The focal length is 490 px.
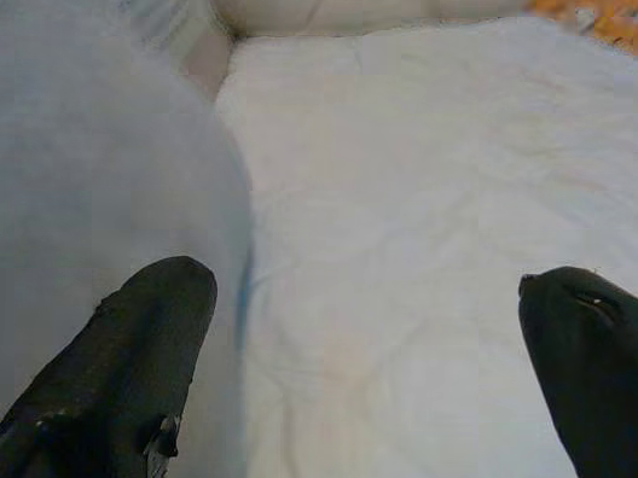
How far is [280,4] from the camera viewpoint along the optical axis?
96.6cm

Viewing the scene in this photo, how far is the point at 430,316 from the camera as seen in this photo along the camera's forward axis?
323 millimetres

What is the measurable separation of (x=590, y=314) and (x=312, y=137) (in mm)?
542

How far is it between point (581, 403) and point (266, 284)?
31.6 cm

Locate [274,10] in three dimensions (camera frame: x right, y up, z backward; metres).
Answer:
(-0.086, 0.450, -0.968)

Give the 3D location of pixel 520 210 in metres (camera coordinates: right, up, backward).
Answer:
(0.181, 0.025, -0.435)

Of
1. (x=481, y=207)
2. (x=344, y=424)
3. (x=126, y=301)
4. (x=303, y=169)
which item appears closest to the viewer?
(x=126, y=301)

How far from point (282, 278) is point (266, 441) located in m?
0.141

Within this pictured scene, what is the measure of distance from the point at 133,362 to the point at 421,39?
961mm

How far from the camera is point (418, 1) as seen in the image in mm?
1026

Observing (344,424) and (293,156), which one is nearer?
(344,424)

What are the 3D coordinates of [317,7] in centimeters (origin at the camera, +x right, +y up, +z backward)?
(-0.3, 46.1, -98.0)

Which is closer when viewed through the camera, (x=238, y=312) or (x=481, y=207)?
(x=238, y=312)

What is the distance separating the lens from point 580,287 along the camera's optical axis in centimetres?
8.1

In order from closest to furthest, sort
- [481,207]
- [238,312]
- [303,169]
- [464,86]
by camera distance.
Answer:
1. [238,312]
2. [481,207]
3. [303,169]
4. [464,86]

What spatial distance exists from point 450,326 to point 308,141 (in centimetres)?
33.9

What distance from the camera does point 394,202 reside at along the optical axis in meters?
0.458

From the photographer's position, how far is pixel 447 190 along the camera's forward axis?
0.470 m

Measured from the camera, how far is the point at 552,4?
1075 millimetres

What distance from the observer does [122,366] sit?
0.212ft

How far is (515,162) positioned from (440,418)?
0.343m

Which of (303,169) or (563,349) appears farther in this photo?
(303,169)

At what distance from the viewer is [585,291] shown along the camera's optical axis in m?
0.080
